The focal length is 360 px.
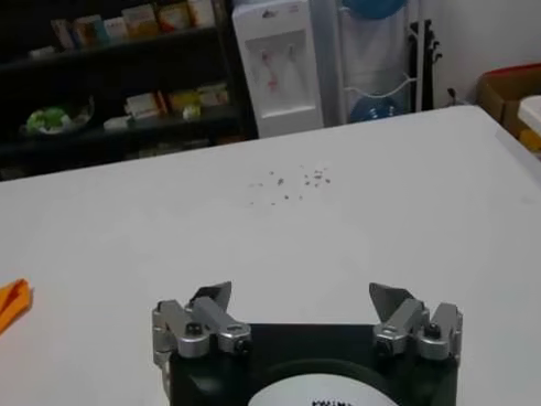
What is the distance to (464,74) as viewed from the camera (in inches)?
71.52

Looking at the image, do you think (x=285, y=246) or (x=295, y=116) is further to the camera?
(x=295, y=116)

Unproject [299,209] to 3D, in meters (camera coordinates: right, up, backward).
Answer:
(0.037, -0.008, -0.466)

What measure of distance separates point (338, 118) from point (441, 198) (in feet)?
5.371

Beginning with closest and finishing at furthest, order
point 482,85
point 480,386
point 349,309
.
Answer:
point 480,386 < point 349,309 < point 482,85

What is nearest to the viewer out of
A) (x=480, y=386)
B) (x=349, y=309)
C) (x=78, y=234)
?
(x=480, y=386)

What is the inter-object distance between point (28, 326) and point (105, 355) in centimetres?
11.9

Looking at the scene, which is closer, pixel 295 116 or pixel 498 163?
pixel 498 163

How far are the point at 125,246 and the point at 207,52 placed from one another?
5.142ft

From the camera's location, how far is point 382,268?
360mm

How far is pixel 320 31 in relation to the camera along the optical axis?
5.679ft

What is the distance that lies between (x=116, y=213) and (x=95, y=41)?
156.6cm

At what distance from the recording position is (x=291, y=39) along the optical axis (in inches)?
56.10

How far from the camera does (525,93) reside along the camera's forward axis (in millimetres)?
1782

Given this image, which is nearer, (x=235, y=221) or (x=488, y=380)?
(x=488, y=380)

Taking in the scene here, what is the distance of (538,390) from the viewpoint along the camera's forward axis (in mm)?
245

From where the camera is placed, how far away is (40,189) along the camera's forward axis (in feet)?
2.179

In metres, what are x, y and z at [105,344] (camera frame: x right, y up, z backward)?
(-0.161, -0.138, -0.356)

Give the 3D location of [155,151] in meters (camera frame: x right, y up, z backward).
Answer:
(-0.638, 0.285, -2.038)

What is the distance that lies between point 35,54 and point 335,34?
1417mm

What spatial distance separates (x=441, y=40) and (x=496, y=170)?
1.591m

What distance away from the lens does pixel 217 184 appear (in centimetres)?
55.4

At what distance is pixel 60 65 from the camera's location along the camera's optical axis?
74.38 inches
